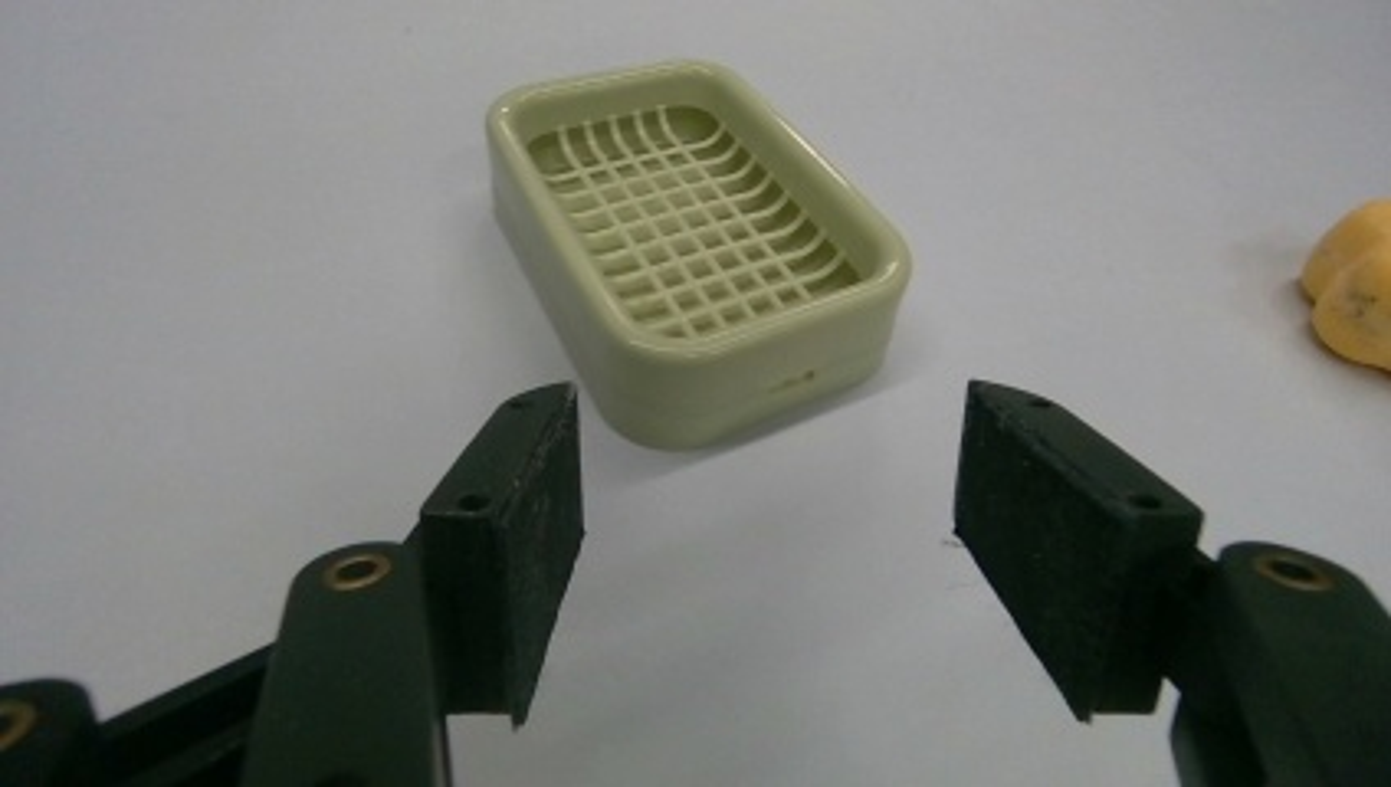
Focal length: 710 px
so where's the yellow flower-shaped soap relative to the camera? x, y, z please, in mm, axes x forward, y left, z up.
(207, -191, 33)
